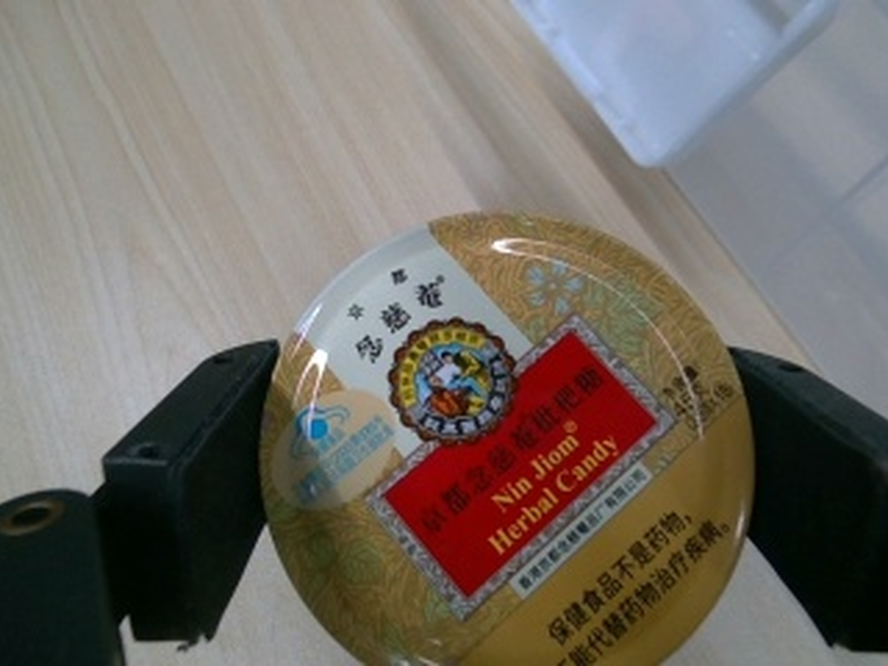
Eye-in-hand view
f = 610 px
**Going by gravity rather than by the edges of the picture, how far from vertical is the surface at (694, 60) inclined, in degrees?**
34°

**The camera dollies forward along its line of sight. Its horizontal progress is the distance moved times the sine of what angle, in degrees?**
19°

